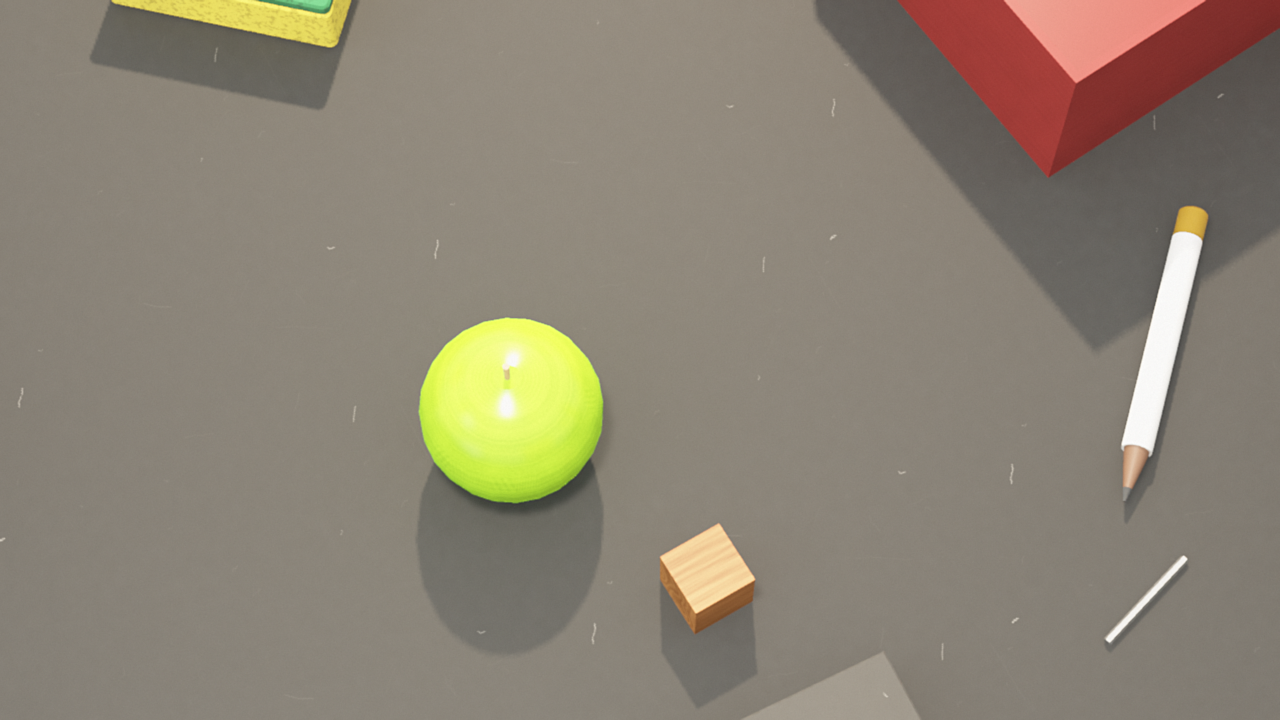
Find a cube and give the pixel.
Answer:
(706,578)

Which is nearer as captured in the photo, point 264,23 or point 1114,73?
point 1114,73

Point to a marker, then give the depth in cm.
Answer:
(1162, 343), 105.8 cm

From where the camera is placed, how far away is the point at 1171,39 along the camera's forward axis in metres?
1.056

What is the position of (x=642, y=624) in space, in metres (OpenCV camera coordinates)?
(0.001, 0.101, 1.025)

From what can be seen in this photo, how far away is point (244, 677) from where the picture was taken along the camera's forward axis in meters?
1.018

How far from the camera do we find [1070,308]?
3.535 feet

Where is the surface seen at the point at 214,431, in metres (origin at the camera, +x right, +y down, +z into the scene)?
(-0.168, 0.028, 1.058)

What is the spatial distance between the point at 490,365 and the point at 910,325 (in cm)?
18.1

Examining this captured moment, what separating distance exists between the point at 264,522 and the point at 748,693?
0.199 m

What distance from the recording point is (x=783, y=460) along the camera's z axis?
1.052 meters

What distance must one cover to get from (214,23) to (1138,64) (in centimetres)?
38.3

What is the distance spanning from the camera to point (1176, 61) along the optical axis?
1081 millimetres

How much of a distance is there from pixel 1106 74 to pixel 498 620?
31.6 centimetres

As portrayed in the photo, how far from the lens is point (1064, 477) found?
1.049m

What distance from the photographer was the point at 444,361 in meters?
1.010

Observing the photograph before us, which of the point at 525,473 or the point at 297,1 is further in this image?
the point at 297,1

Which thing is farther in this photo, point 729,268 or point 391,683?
point 729,268

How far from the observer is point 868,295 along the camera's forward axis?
3.544 feet
